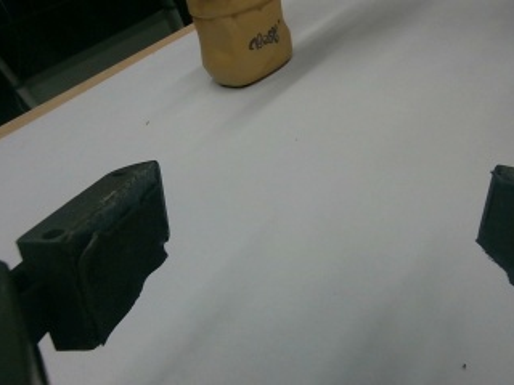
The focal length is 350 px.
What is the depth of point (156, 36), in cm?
169.4
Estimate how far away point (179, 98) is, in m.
0.32
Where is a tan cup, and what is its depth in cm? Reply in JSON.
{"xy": [243, 31], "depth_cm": 28.0}
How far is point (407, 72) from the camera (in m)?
0.27
